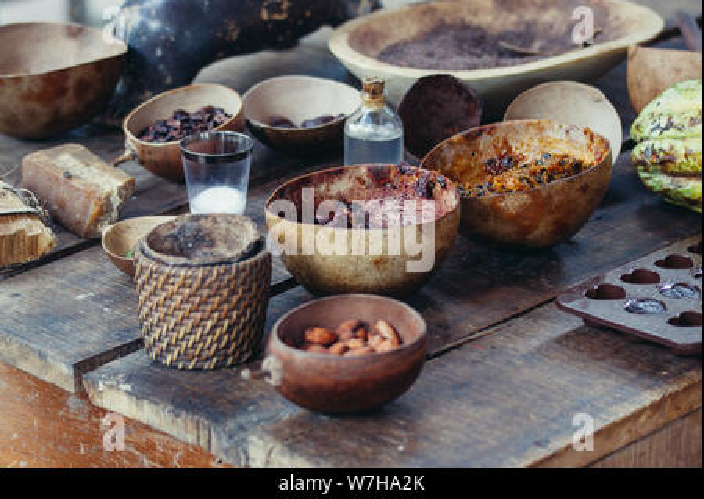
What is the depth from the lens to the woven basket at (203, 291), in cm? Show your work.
Opposite edges: (206, 213), (206, 369)
True span across the line of sight ≈ 11.5 cm
Span in pixels = 369 - 213 = 156 px
Focal length ≈ 1650 px
Depth = focal length * true span / span in pixels = 1650 * 11.5 / 156 = 121.6 cm
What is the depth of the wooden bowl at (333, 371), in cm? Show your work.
Opposite edges: (265, 353), (426, 353)
True span across the line of sight ≈ 11.1 cm
Span in pixels = 426 - 265 = 161 px
Depth = focal length * true span / span in pixels = 1650 * 11.1 / 161 = 113.8 cm
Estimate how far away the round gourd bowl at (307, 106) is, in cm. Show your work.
Opposite edges: (243, 101), (362, 101)
True span across the line of sight ≈ 11.9 cm
Span in pixels = 362 - 243 = 119 px
Depth = focal length * true span / span in pixels = 1650 * 11.9 / 119 = 165.0 cm
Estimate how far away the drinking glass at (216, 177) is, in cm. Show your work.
Opposite edges: (216, 130), (216, 213)
True span across the line of sight ≈ 7.2 cm
Span in pixels = 213 - 130 = 83 px
Depth = focal length * true span / span in pixels = 1650 * 7.2 / 83 = 143.1 cm
